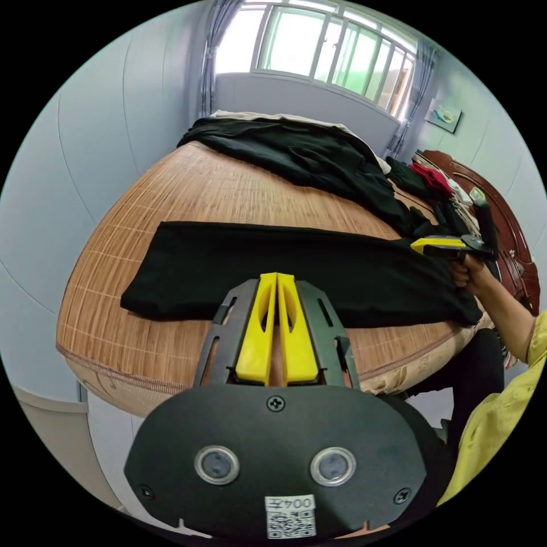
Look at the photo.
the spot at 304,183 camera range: 57.5 centimeters
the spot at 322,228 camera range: 45.5 centimeters
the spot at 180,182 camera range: 45.4 centimeters
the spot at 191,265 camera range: 29.7 centimeters
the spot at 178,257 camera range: 29.9 centimeters
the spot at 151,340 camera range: 21.7 centimeters
